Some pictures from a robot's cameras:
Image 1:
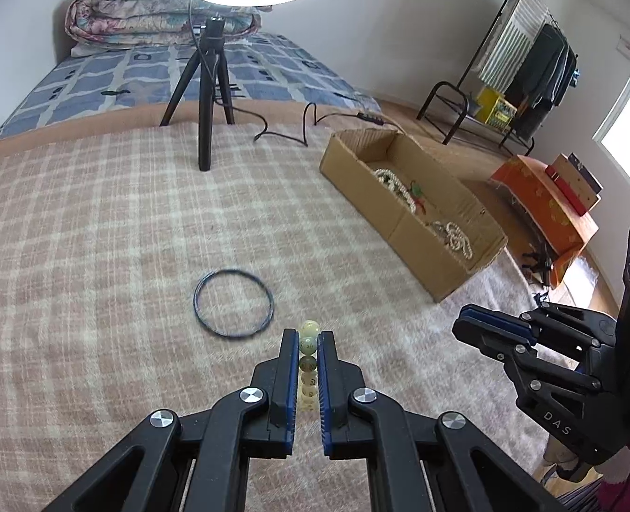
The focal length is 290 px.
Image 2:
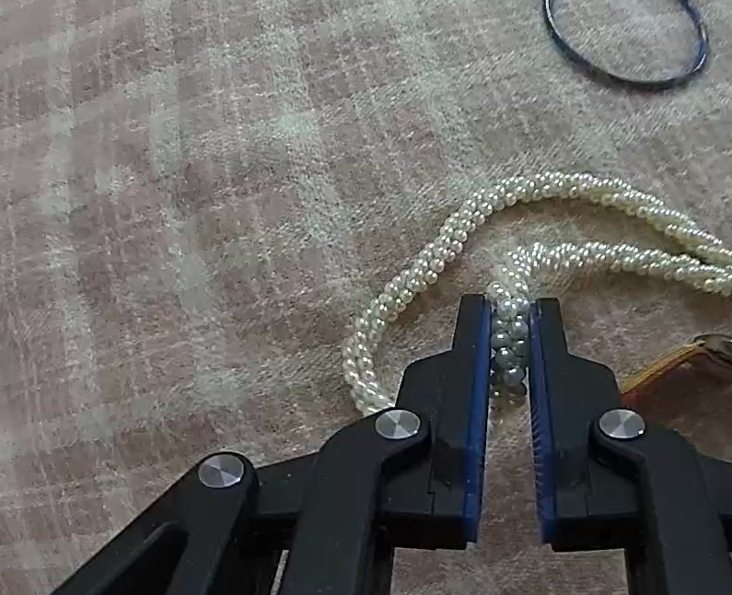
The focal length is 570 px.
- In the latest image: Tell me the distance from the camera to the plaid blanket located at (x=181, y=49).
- Somewhere near 20 cm.
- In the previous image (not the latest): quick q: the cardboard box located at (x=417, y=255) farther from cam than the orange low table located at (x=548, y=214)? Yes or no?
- no
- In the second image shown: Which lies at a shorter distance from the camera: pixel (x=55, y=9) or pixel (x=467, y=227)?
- Pixel (x=467, y=227) is the nearer one.
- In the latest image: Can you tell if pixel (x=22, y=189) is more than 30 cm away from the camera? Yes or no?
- no
